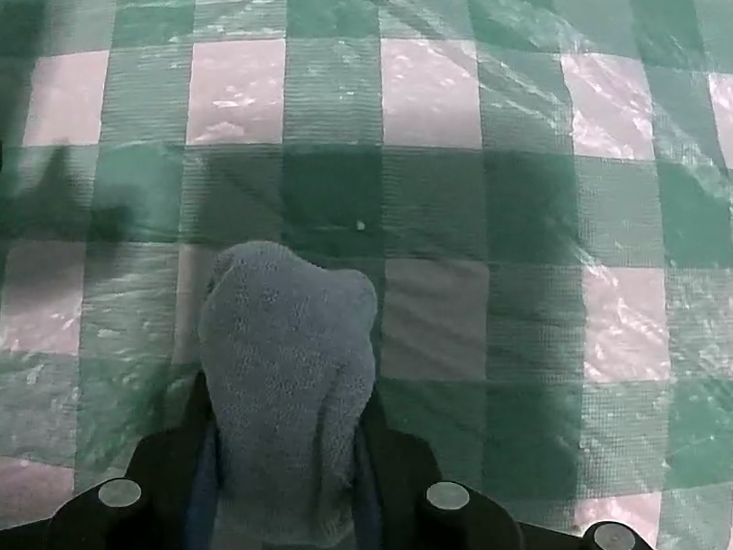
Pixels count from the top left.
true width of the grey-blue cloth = 30 mm
